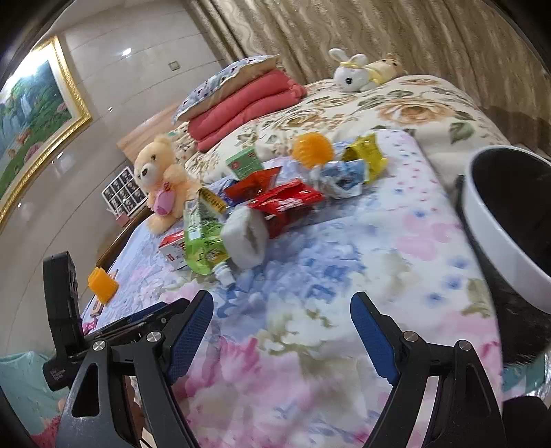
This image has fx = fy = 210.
<question>Can you tell if the green box at [245, 161] is more than 50 centimetres away from the camera?</question>
<answer>no</answer>
<question>which is deeper the orange ball at [312, 148] or the point at [328, 202]
Use a full sentence.</question>
<answer>Comparing the point at [328, 202] and the orange ball at [312, 148], the more distant object is the orange ball at [312, 148].</answer>
<question>depth from camera for the pillow at [248, 96]
Use a full sentence.</question>
<answer>The pillow at [248, 96] sits 77 centimetres from the camera.</answer>
<question>Estimate depth: the teddy bear at [162, 179]. Use a full sentence.</question>
<answer>Relative to the camera, the teddy bear at [162, 179] sits at a depth of 41 centimetres.</answer>
<question>Next, the distance between the green spout pouch at [203, 238] and the pillow at [248, 96]. Use a full sentence.</question>
<answer>From the green spout pouch at [203, 238] to the pillow at [248, 96] it is 82 centimetres.</answer>
<question>Guess how far the green spout pouch at [203, 238] is from the lens. Use a full sentence.</question>
<answer>The distance between the lens and the green spout pouch at [203, 238] is 24 centimetres.</answer>
